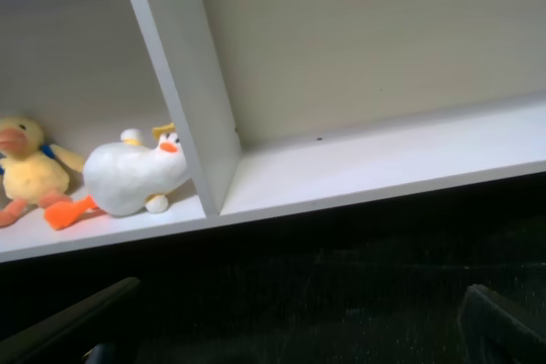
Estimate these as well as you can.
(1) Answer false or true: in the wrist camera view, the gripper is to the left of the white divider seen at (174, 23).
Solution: False
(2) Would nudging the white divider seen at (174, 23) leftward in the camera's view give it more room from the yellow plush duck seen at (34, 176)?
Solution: No
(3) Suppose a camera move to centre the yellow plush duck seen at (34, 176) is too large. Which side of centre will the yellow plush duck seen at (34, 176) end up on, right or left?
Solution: Right
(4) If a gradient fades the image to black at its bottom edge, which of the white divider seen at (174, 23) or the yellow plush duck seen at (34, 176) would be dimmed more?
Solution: The yellow plush duck
